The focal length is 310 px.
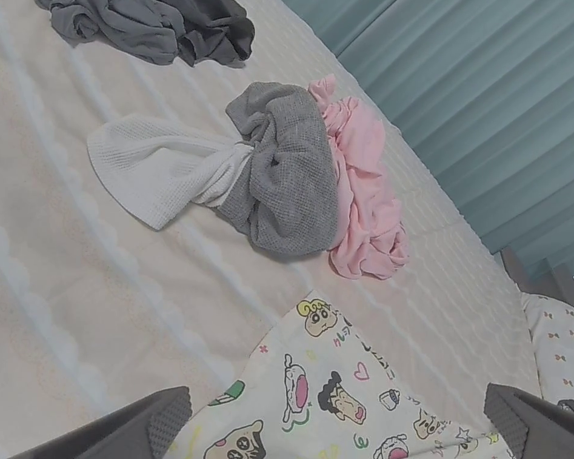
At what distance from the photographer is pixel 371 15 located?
4.013 ft

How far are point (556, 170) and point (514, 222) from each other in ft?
1.122

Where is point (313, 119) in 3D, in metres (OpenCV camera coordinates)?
(0.026, -0.118, 0.327)

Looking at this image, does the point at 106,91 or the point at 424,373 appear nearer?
the point at 106,91

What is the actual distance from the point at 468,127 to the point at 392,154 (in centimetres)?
68.2

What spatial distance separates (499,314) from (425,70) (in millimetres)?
1086

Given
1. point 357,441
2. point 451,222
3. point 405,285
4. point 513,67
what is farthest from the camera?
point 513,67

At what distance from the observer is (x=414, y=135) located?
1.390 m

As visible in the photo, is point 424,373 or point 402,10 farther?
point 402,10

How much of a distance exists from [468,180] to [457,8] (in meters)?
0.803

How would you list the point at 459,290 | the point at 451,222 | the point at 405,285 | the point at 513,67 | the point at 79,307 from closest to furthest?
the point at 79,307
the point at 405,285
the point at 459,290
the point at 451,222
the point at 513,67

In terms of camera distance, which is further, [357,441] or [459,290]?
[459,290]

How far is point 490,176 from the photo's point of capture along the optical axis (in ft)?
4.267

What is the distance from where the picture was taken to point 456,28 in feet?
3.595

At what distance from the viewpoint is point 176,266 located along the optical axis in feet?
0.867

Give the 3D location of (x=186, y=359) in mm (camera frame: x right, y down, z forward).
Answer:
(-78, 97, 226)

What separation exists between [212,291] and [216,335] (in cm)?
3.9

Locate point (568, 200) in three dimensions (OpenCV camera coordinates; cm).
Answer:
(136.3, -15.3, 115.7)

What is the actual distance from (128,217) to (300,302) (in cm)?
18.1

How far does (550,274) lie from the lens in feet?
4.137

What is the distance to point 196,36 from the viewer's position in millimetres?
453

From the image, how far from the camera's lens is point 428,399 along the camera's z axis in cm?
37.0

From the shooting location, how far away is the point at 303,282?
35.2cm
